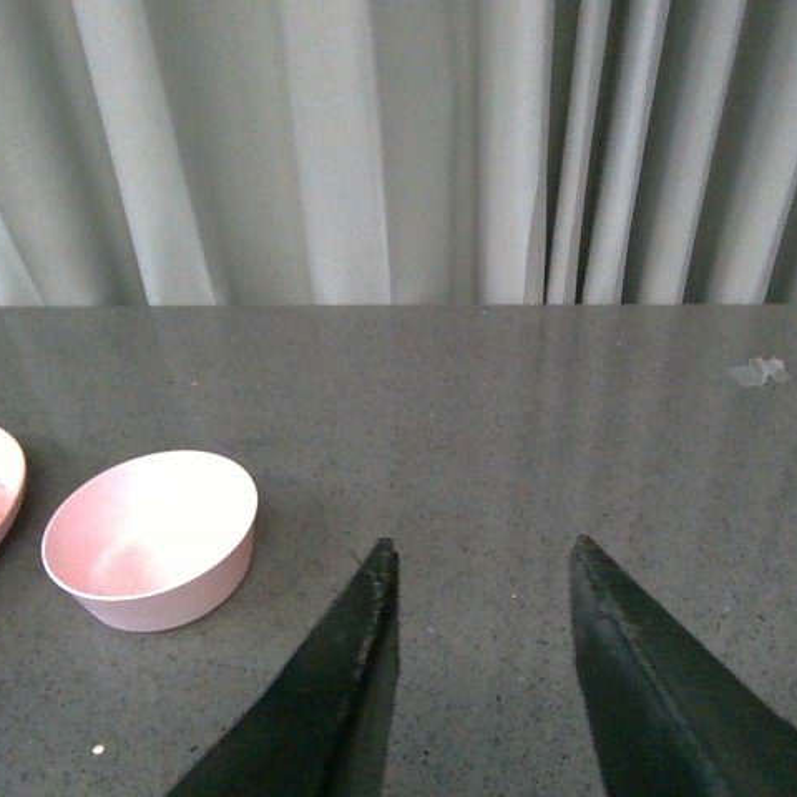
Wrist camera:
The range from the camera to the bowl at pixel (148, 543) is 41.3 cm.
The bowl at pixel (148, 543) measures 11.7 cm across.
